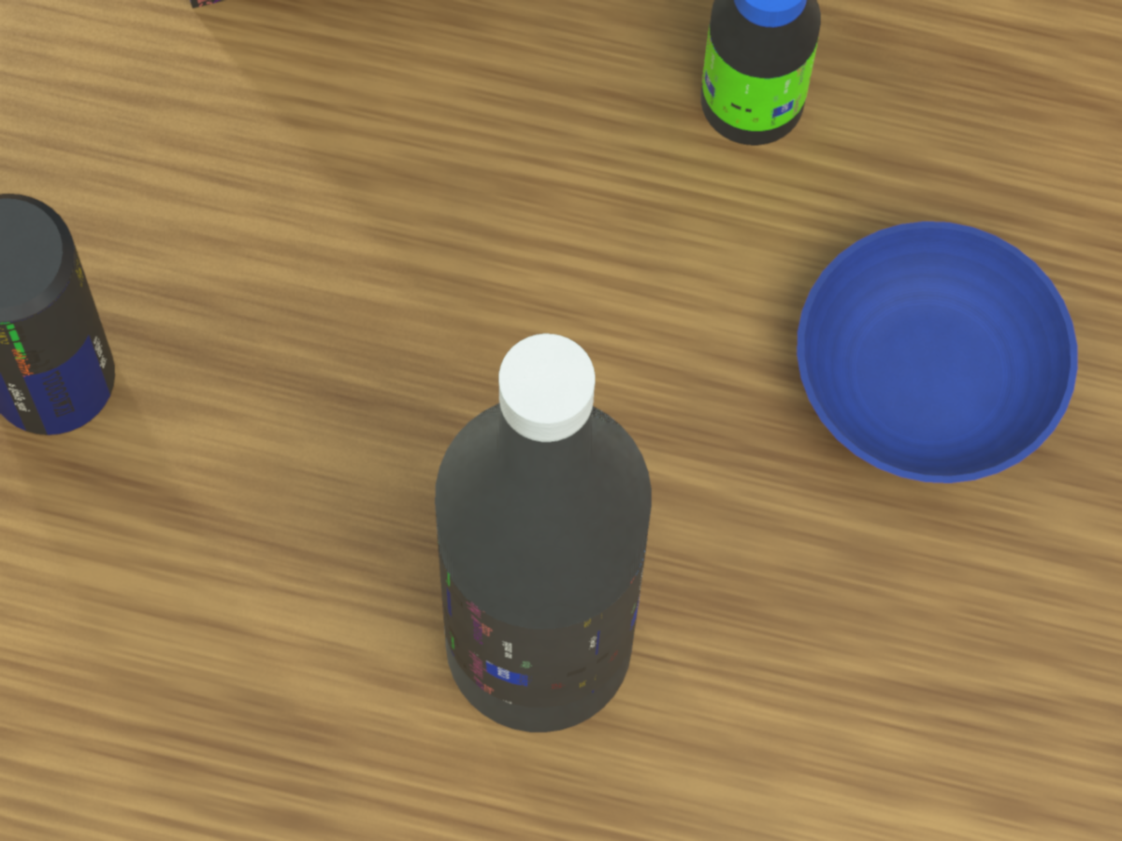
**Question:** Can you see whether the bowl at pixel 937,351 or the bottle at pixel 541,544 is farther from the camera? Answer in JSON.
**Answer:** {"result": "bowl"}

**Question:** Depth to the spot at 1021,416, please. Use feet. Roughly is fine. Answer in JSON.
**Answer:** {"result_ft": 4}

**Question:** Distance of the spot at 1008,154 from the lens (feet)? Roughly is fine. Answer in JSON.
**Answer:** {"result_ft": 4}

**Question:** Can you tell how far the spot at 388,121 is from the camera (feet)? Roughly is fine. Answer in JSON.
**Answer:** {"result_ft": 4}

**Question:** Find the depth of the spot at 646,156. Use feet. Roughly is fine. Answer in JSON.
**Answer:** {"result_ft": 4}

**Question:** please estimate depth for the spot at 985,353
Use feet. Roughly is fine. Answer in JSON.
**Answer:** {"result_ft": 4}

